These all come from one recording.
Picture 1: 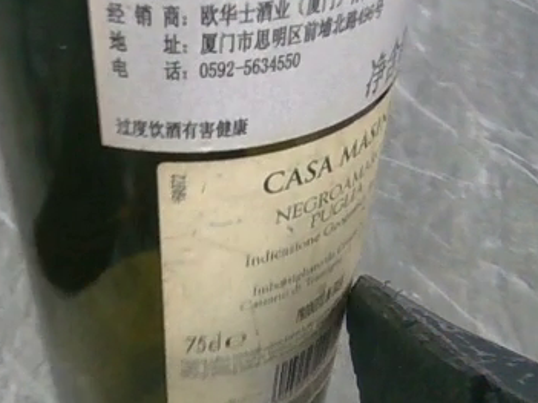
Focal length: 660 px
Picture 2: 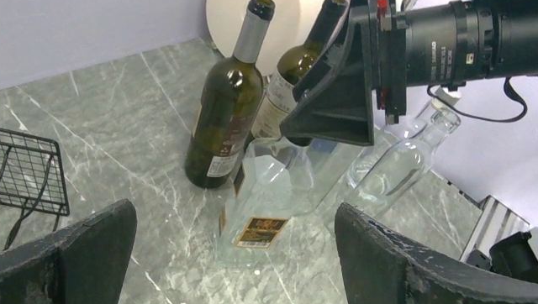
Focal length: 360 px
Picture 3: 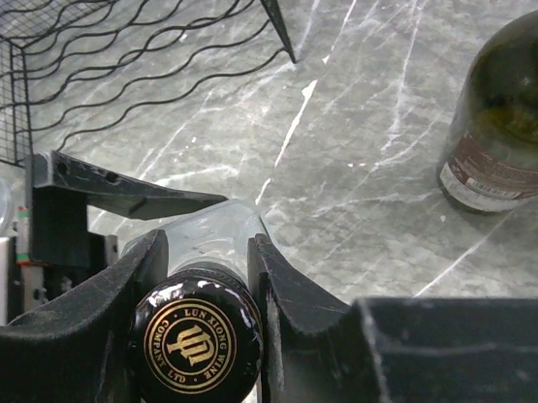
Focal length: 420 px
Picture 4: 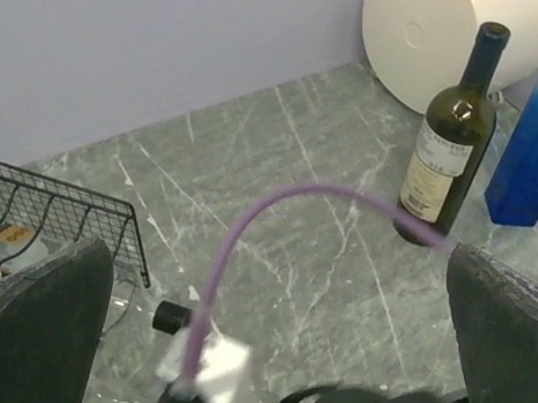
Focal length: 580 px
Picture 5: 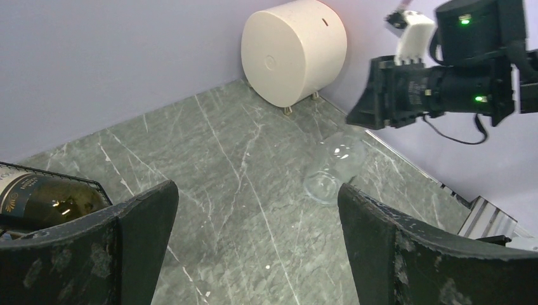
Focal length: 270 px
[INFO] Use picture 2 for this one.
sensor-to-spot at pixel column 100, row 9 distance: 61.0 cm
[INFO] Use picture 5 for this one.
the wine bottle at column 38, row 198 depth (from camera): 33.0 cm
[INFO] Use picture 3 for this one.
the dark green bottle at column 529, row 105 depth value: 19.7 cm
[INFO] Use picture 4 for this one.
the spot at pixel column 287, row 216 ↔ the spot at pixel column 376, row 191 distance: 13.1 cm
